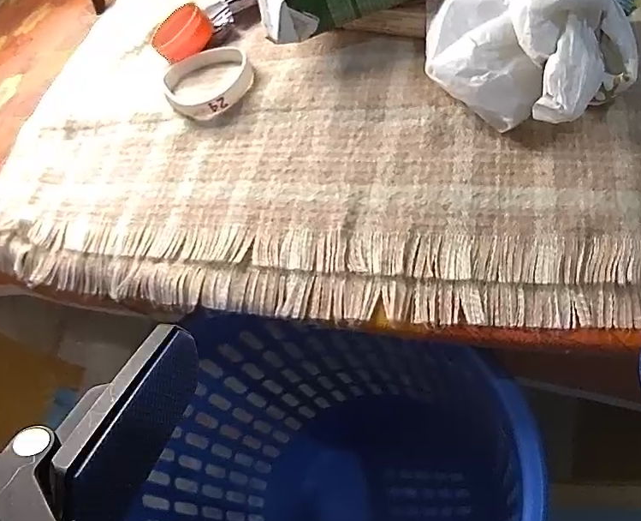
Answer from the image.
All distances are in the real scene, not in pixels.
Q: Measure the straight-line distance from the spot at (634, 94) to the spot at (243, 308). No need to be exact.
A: My estimate is 22 centimeters.
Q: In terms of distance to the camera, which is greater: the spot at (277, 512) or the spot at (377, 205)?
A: I think the spot at (277, 512).
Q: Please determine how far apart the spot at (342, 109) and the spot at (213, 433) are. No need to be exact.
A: Around 25 centimeters, point to point.
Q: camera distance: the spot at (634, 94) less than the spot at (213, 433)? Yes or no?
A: Yes.
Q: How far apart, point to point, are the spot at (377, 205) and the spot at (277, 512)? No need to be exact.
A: roughly 33 centimeters
